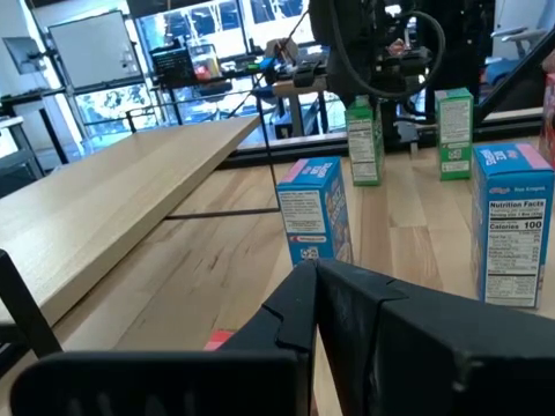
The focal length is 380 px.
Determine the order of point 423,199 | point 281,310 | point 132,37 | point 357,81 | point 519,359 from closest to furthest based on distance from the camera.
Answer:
point 519,359 < point 281,310 < point 357,81 < point 423,199 < point 132,37

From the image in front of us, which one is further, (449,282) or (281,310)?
(449,282)

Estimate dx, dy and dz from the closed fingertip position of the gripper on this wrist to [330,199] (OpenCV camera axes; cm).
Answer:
(3.6, -2.8, 22.1)

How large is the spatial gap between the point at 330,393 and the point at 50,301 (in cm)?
19.7

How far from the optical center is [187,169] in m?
0.329

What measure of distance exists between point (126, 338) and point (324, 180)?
251mm

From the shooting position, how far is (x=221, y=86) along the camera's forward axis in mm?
3302

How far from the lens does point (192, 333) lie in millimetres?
360

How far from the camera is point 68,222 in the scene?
26.2cm

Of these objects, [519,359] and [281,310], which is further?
[281,310]

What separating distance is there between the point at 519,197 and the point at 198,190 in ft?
1.894

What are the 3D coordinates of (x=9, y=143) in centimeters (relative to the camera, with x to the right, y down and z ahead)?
(-253.5, -60.7, 351.8)

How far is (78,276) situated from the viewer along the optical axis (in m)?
0.192

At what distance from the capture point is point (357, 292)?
7.1 centimetres

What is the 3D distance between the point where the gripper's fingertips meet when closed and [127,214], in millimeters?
187

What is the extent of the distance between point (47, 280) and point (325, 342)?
0.166 metres

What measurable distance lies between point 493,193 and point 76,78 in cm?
415.3

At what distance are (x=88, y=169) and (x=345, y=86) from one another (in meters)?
0.328

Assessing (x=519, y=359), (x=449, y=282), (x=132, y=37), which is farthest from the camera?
(x=132, y=37)

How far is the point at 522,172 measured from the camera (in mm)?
261

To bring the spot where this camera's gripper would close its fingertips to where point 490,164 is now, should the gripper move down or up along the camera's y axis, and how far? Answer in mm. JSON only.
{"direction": "up", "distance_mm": 53}

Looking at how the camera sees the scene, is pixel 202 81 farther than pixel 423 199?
Yes

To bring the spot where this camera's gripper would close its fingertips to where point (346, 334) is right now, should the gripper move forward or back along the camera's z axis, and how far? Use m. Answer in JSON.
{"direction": "back", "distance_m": 0.039}

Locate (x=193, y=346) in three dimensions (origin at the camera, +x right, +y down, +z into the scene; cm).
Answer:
(-7.7, 12.7, 34.3)

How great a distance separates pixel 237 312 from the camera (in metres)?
0.374

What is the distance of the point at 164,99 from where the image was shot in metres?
3.430

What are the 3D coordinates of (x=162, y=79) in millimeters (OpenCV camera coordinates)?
(-1009, -1129, 3280)
